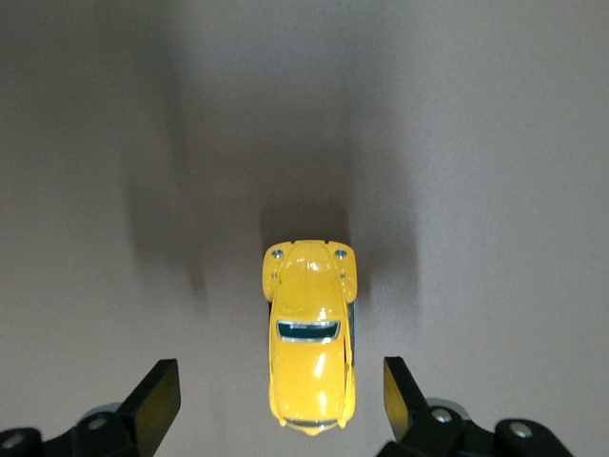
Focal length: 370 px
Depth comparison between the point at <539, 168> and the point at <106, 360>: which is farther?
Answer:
point at <106, 360>
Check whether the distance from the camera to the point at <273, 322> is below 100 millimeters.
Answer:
Nope.
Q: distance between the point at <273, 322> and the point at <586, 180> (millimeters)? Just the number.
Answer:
163
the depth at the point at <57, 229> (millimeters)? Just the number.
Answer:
202
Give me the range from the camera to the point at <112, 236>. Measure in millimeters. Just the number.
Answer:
200
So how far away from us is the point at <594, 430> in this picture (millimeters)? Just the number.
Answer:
198
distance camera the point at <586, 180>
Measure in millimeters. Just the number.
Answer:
176
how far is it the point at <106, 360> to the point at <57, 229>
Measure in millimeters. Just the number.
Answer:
80
